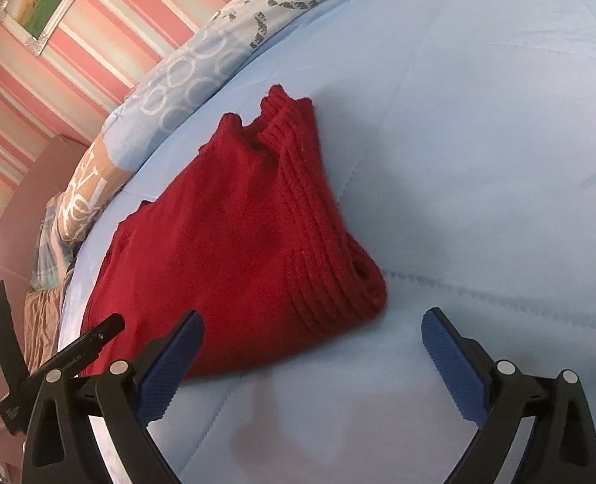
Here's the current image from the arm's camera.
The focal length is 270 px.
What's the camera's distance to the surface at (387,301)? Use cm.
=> ~12.9 cm.
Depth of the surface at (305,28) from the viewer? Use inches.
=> ~17.5 in.
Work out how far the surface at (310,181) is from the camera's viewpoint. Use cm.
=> ~15.7 cm.
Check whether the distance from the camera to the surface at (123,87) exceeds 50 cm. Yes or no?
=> Yes.
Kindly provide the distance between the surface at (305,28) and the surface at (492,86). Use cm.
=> ~47.5 cm.
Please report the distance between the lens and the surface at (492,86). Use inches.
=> ~5.5 in.
